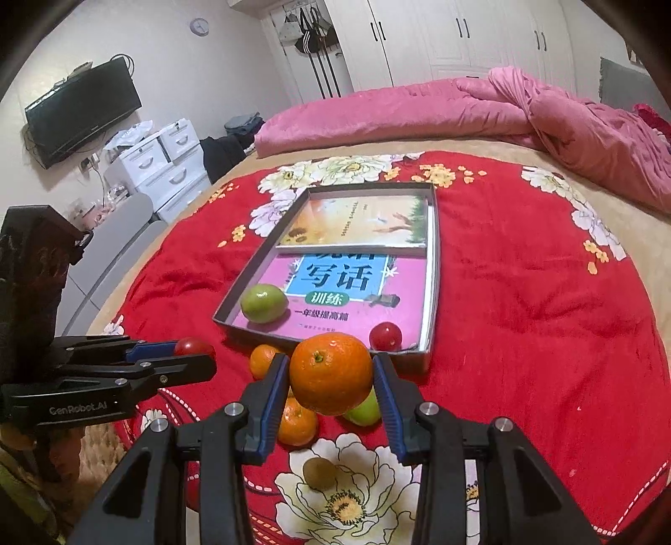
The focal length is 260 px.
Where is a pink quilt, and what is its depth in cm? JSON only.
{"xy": [499, 116], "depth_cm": 48.4}
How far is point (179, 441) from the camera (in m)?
0.063
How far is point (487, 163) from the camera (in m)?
0.399
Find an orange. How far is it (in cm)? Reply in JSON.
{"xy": [331, 366], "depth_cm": 10.4}
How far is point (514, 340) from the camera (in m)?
0.195
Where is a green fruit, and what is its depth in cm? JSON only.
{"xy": [264, 303], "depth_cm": 26.1}
